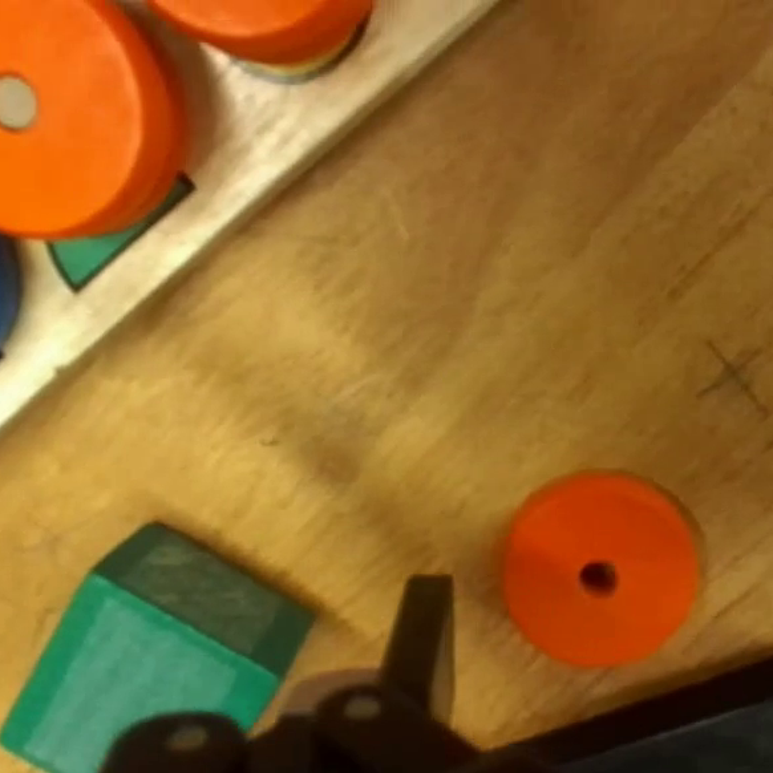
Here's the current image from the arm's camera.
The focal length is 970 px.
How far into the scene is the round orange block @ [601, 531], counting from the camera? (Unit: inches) 7 inches
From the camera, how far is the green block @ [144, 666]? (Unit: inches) 6 inches
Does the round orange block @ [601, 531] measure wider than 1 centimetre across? yep
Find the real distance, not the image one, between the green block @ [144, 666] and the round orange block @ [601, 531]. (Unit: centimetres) 8 centimetres
